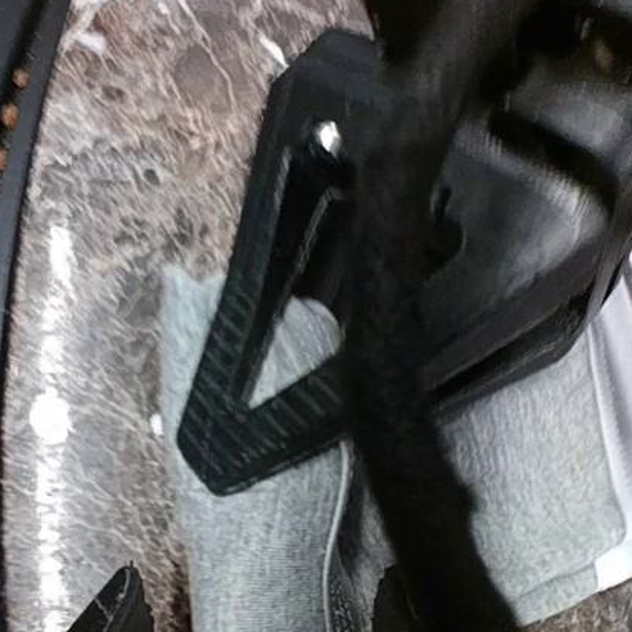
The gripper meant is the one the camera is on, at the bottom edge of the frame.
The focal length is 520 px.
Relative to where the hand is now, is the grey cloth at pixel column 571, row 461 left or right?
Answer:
right
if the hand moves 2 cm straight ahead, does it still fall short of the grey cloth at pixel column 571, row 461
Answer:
Yep
